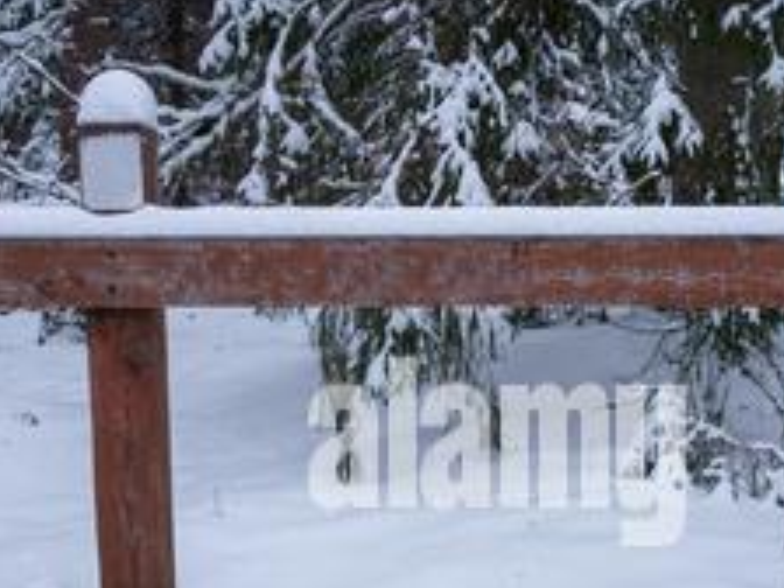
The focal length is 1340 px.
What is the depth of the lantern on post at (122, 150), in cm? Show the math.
Endpoints: (116, 69), (116, 213)
Physical span ≈ 33.0 cm
Span in pixels = 213 - 69 = 144 px
Depth = focal length × physical span / span in pixels = 1340 × 33.0 / 144 = 307.1 cm
